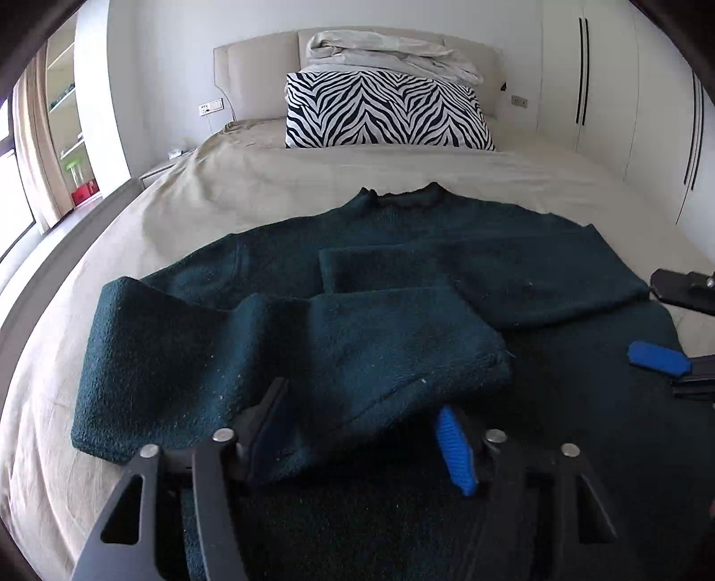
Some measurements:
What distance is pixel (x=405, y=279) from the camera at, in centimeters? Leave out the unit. 19.2
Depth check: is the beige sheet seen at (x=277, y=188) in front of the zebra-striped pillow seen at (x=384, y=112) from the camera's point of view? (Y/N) Y
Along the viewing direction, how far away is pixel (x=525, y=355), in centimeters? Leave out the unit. 14.8
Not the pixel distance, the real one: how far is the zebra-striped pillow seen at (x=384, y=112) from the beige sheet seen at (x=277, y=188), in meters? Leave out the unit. 0.404
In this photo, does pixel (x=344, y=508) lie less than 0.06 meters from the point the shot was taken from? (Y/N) N
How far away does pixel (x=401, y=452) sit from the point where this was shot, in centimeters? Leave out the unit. 11.3
